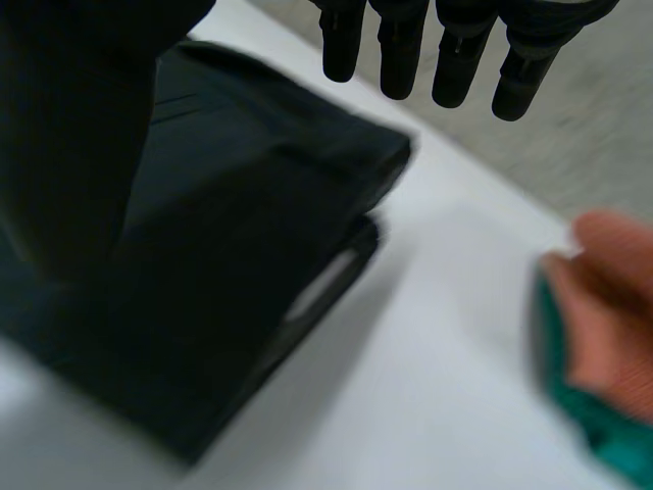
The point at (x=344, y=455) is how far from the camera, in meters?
I'd say 0.162 meters.
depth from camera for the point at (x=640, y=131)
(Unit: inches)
19.7 inches from the camera.
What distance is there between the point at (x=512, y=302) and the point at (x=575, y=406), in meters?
My estimate is 0.111 meters.
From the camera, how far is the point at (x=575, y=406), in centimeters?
I'd estimate 23.5 centimeters.
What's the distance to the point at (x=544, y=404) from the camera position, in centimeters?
25.3 centimeters or so.
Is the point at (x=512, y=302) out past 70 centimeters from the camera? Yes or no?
no
